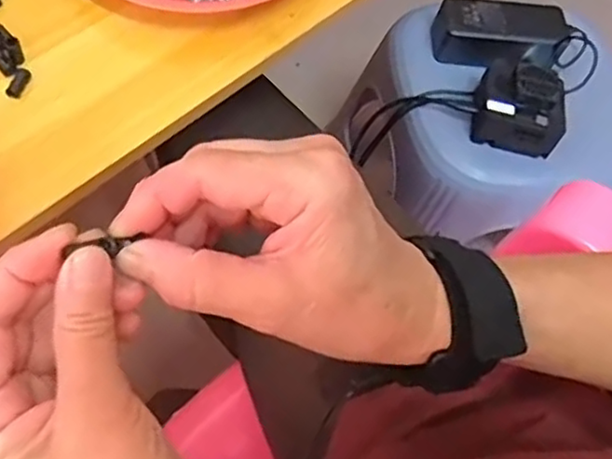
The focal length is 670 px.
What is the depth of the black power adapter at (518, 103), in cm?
65.7
